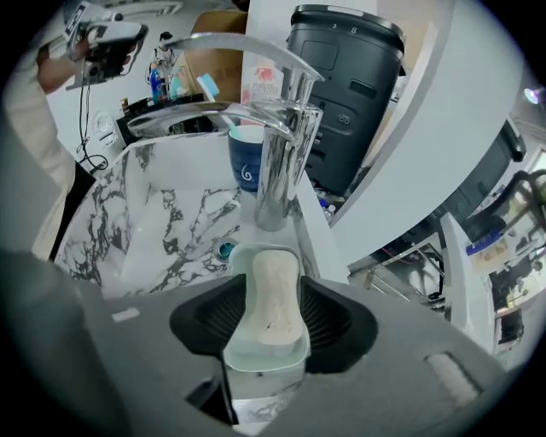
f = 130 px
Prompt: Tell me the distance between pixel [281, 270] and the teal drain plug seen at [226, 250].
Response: Roughly 8.7 inches.

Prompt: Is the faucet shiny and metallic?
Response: Yes, the faucet has a shiny chrome finish.

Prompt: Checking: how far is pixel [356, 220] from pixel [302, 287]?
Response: Approximately 17.2 inches.

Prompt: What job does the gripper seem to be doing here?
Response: It seems to be picking up or placing a soap dish with a bar of soap by the sink.

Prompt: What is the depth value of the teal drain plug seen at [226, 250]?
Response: Close to 11.0 inches.

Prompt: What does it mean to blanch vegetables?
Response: Boil them briefly, then cool them in ice water.

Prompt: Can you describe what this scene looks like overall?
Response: A wrist or hand-held camera looks down past a gripper toward a white sink with dark marble-like veining and a shiny chrome faucet. Around it are a cup, a large dark bin and a cluttered room, with someone's hand holding a device at the upper left.

